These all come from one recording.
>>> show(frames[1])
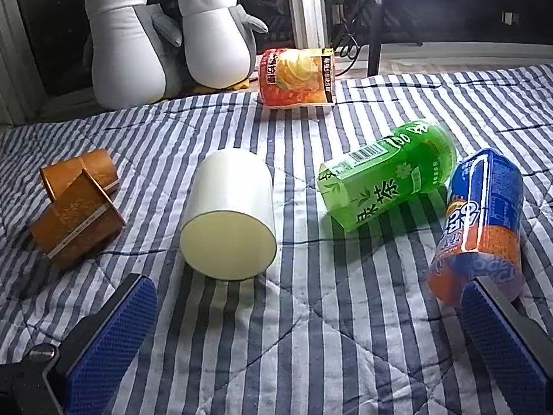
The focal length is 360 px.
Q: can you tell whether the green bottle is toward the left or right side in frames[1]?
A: right
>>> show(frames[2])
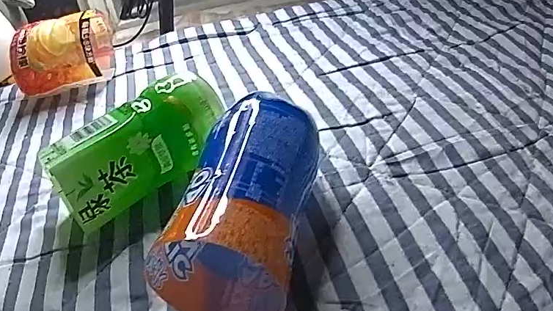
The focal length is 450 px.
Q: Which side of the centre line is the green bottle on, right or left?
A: left
